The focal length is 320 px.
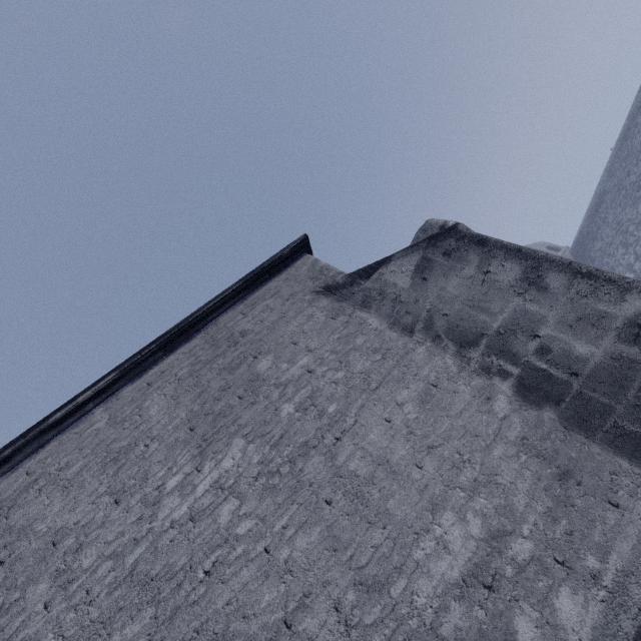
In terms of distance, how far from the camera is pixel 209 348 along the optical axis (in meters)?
4.64

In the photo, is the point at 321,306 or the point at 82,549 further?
the point at 321,306

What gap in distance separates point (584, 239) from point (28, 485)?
4017 centimetres

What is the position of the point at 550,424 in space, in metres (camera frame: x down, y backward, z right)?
(0.97, -3.01, 2.16)

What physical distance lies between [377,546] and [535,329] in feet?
8.20

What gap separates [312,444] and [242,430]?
855 mm

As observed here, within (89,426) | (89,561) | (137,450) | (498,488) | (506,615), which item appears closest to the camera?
(506,615)

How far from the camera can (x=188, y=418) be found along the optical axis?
3.92 metres

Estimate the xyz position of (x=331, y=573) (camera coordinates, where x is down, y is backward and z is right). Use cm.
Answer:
(207, -262, 9)

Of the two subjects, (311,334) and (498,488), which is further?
(311,334)

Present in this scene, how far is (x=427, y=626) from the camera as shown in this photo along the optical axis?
2305 millimetres

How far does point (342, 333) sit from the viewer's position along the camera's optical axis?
4.29 metres

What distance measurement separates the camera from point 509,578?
7.80ft

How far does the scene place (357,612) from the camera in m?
2.43

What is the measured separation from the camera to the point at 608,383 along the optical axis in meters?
2.81

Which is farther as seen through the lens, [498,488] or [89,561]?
[89,561]

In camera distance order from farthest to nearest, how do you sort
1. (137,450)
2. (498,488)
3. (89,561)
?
(137,450) > (89,561) > (498,488)

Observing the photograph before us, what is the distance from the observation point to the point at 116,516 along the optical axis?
331 centimetres

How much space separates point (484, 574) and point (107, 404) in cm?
462

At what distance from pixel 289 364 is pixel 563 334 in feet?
9.65

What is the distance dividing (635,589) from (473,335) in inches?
86.8

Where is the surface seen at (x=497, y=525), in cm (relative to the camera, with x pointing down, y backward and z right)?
(166, -260, 143)

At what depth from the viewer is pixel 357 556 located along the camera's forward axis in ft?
8.73
